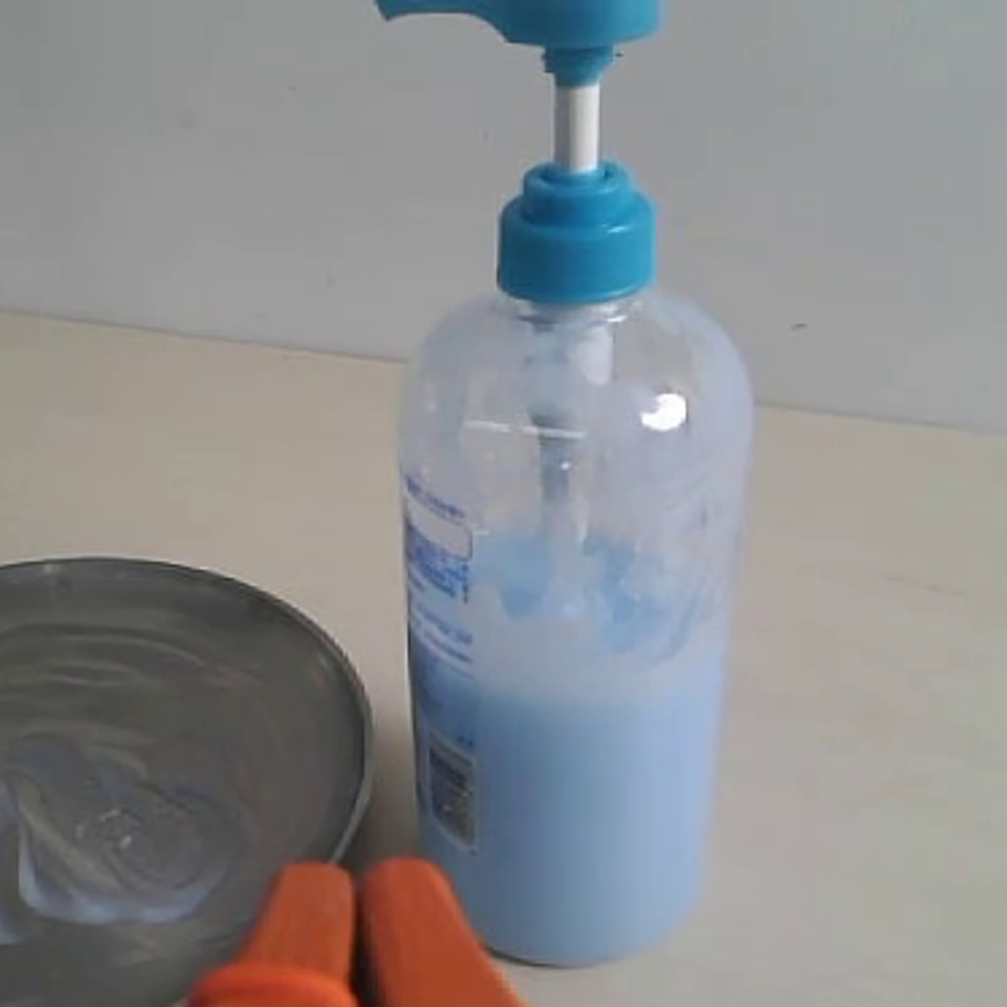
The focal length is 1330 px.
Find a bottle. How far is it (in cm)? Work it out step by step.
Position in the image: (573, 608)
Edges: (399, 488), (750, 471)
Size in the image = √((750 − 399)² + (488 − 471)²) = 351 px
Real size ≈ 8.6 cm
Distance from the camera = focal length × real size ÷ size in the image = 1330 × 8.6 ÷ 351 = 32.6 cm
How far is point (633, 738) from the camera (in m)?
0.343
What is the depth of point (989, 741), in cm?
46.0
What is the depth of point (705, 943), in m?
0.396
